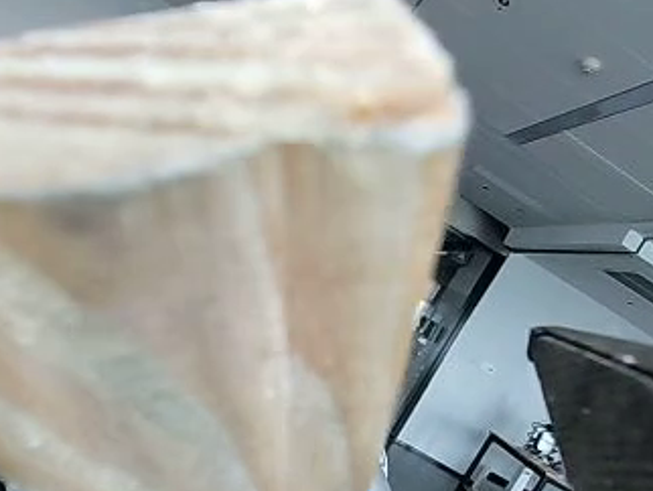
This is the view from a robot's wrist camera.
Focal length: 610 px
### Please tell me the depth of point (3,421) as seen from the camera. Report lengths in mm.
approx. 61 millimetres

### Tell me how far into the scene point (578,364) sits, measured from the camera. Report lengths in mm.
approx. 83 millimetres

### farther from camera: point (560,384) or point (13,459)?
point (560,384)

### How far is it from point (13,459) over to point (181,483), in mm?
approx. 19 millimetres

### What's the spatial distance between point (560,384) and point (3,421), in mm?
approx. 72 millimetres

